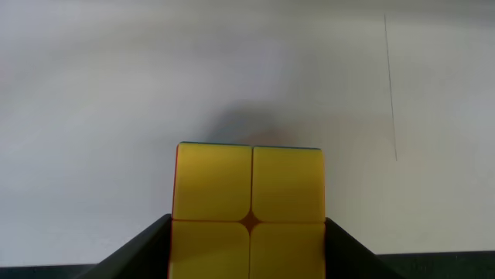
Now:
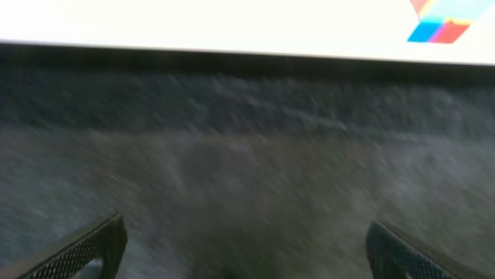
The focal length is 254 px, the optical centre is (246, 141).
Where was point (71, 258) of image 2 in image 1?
on the gripper
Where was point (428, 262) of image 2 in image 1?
on the gripper
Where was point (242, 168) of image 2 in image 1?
out of view
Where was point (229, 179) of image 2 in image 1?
out of view
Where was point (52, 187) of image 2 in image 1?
out of view
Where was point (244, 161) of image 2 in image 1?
out of view
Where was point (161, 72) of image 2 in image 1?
out of view
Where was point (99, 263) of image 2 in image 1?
on the gripper
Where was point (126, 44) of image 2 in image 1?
out of view
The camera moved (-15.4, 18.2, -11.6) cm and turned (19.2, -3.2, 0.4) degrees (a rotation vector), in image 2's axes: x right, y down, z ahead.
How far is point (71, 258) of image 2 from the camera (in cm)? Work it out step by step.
Same point in image 1: it moves with the camera, so can't triangulate
Estimated depth ~ 6.7 cm
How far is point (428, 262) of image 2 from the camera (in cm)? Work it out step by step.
Same point in image 1: it moves with the camera, so can't triangulate
Estimated depth ~ 6.8 cm
